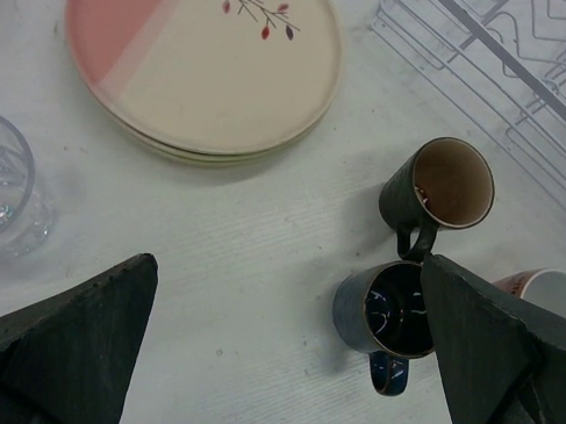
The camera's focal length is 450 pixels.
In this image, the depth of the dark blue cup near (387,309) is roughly 33.6 cm.
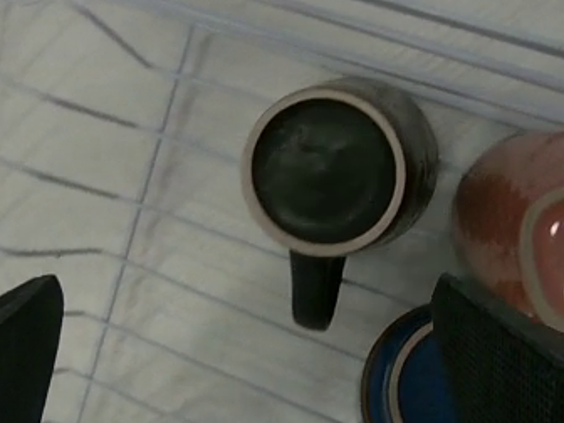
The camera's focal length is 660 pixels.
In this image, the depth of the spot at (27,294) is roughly 13.7 cm.
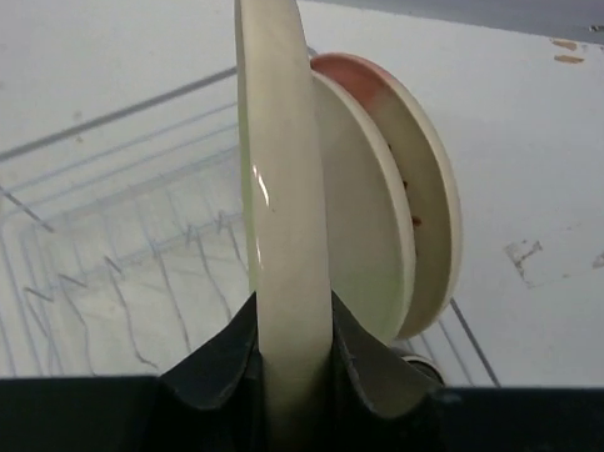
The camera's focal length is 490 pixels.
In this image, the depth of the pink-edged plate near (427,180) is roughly 28.0 cm.
